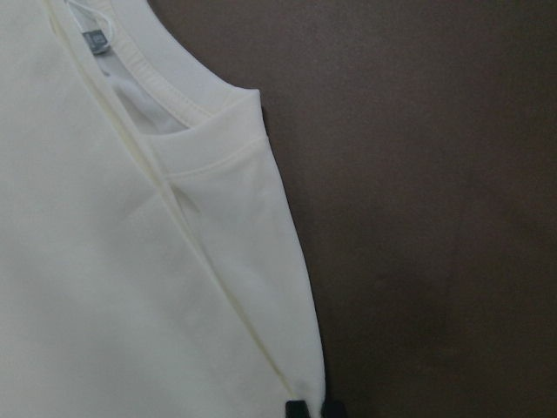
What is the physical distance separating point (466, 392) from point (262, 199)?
10.9 cm

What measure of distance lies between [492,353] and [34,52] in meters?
0.264

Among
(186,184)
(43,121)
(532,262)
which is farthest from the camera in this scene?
(43,121)

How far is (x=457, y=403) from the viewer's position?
149mm

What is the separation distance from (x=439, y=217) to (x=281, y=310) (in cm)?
7.4

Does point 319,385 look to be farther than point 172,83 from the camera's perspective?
No

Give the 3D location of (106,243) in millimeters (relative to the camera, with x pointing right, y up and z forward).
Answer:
(-82, -17, 190)

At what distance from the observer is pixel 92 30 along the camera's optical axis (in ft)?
0.698

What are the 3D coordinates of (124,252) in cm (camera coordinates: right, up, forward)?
(-7.2, -2.1, 18.7)

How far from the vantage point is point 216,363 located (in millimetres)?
169

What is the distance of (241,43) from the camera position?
0.636 feet

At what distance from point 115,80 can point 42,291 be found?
0.110 m

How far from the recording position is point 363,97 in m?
0.176

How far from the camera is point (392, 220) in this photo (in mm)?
165

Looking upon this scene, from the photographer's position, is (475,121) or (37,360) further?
(37,360)

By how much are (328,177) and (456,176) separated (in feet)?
0.169

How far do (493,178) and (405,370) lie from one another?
8.3 centimetres

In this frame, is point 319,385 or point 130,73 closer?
point 319,385

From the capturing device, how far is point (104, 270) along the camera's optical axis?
7.41 inches

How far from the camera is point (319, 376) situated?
0.520 ft

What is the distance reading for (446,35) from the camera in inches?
6.78

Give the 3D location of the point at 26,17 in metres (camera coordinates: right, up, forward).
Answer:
(-0.143, 0.107, 0.226)

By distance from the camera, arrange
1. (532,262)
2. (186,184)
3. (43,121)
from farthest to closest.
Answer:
(43,121) → (186,184) → (532,262)
